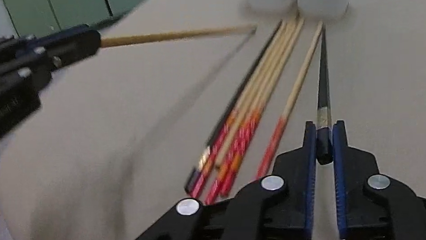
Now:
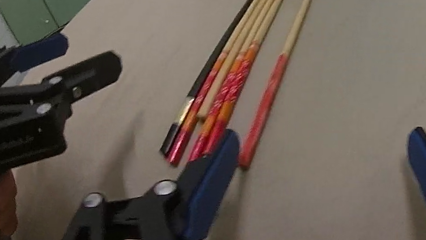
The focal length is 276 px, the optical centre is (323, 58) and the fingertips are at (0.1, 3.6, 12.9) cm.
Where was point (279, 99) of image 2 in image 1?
[277, 157]
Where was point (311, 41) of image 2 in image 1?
[306, 105]
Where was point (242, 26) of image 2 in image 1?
[251, 85]
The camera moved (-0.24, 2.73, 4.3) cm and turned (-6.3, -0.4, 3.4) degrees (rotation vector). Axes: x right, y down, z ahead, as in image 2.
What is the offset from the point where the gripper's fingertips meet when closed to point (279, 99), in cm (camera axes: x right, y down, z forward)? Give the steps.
Match in image 1: (277, 157)
Lens distortion: too large to triangulate
Estimated depth ~ 15.5 cm
Right of the camera = (x - centre x) * depth / focal length = (279 - 323) * 15.5 / 276 = -2.5 cm
Down from the camera = (y - centre y) * depth / focal length = (99 - 58) * 15.5 / 276 = 2.3 cm
From the fingertips = (right, down, depth) - fingertips = (-2.5, 2.3, 15.5) - (0.1, 3.6, 12.9) = (-2.6, -1.3, 2.6) cm
Between the fingers? no
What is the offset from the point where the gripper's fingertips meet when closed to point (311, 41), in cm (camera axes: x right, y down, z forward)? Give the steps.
Match in image 1: (306, 105)
Lens distortion: small
With the camera's turn undone = (306, 105) rotated by (6.3, 0.4, -3.4) degrees = (310, 75)
Disparity in y = 75 - 41 = 34 px
Pixels from centre = 75 - 58 = 17 px
Depth = (focal length * move down - pixels from centre * move ahead) / disparity = (276 * 2.73 - 17 * 4.3) / 34 = (753.48 - 73.1) / 34 = 680.38 / 34 = 20.0 cm
Right of the camera = (x - centre x) * depth / focal length = (311 - 323) * 20.0 / 276 = -0.9 cm
Down from the camera = (y - centre y) * depth / focal length = (41 - 58) * 20.0 / 276 = -1.2 cm
From the fingertips = (right, down, depth) - fingertips = (-0.9, -1.2, 20.0) - (0.1, 3.6, 12.9) = (-1.0, -4.8, 7.1) cm
Between the fingers? no
